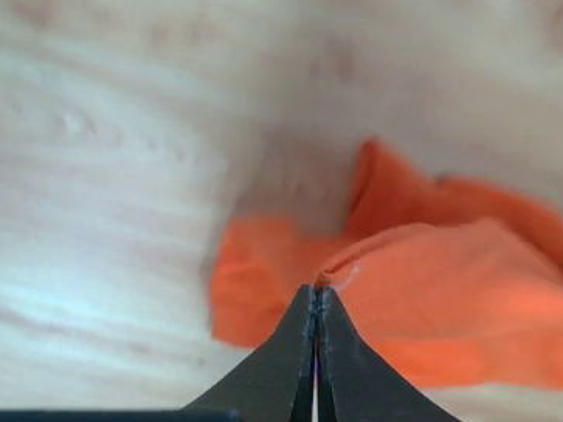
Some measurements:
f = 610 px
how far away is the spot at pixel x=50, y=10 from the camera in this shot
A: 95 cm
B: 36 cm
C: 154 cm
D: 59 cm
=> B
What's the as-the-crow-flies distance from the spot at pixel x=273, y=283 to the spot at pixel x=20, y=168?
A: 17 cm
B: 35 cm
=> A
What's the distance to the spot at pixel x=165, y=200 from the camera position?
A: 18 cm
B: 38 cm
C: 81 cm
D: 169 cm
=> B
What's the camera depth reading for the spot at pixel x=20, y=168?
A: 53 cm
B: 37 cm
C: 112 cm
D: 77 cm
=> B
How far is the spot at pixel x=273, y=283 from where the picture was taken?
A: 17 cm
B: 25 cm
C: 11 cm
D: 38 cm
=> D
